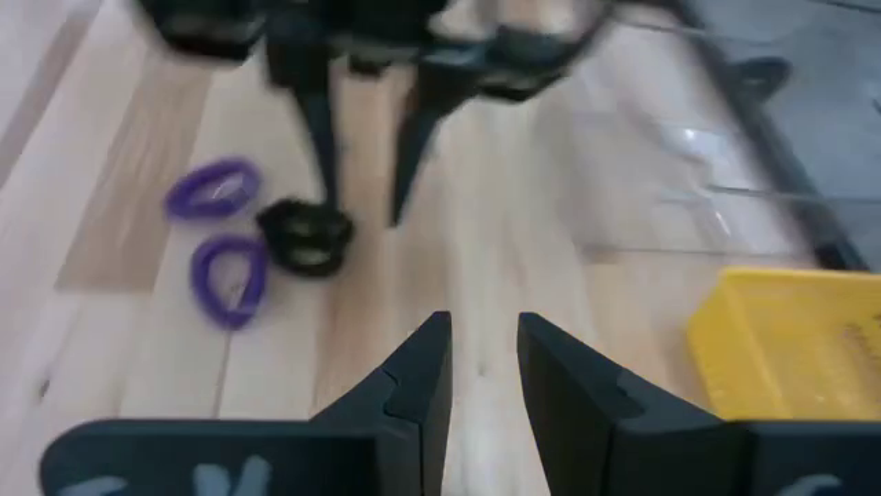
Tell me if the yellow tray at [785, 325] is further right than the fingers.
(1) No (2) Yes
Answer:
(2) Yes
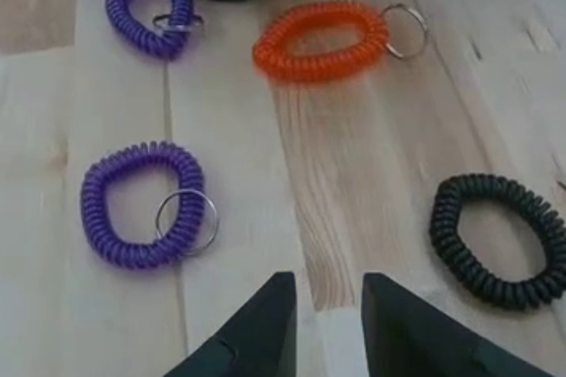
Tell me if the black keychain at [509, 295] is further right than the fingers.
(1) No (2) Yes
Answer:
(2) Yes
